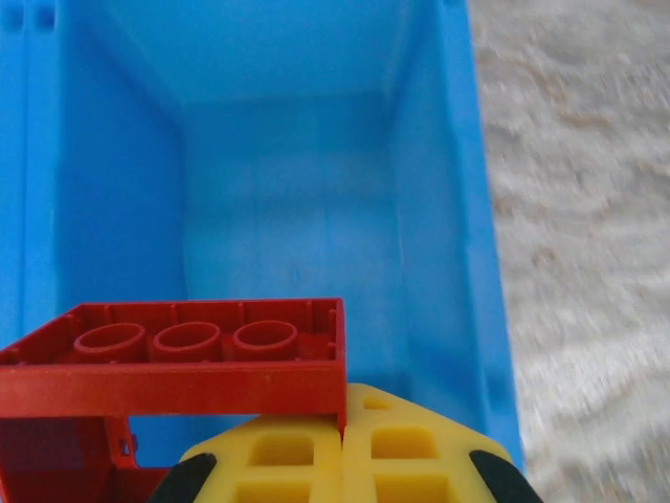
- Depth ordering question: the blue container bin @ (453, 209) in front of the hollow red frame lego @ (178, 356) relative to the camera? Return a boolean.
- false
- am i right that the point at (309, 88) is further from camera than the point at (49, 327)
Return a boolean.
- true
- Calculate the distance from the hollow red frame lego @ (178, 356) to the blue container bin @ (453, 209). Report lengths in centimeters.
- 10.3 centimetres
